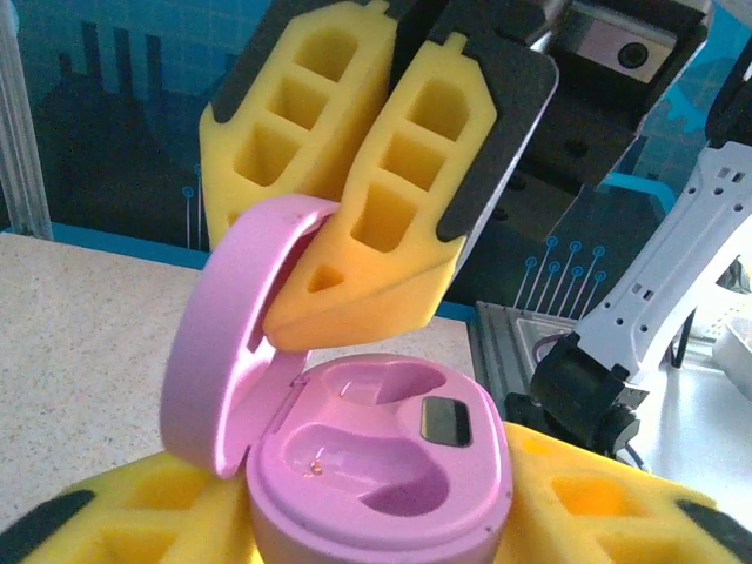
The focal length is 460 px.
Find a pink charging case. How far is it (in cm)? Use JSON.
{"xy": [374, 455], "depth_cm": 6.5}
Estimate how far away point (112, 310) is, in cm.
56.2
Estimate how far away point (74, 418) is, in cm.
41.8
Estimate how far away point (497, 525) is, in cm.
5.4
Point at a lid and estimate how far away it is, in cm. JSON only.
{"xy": [228, 381], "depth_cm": 5.6}
